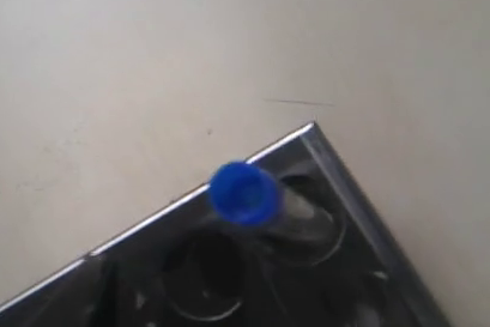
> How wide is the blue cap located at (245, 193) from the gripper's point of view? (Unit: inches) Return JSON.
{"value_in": 0.5}
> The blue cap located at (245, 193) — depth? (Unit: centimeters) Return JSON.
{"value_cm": 11.1}
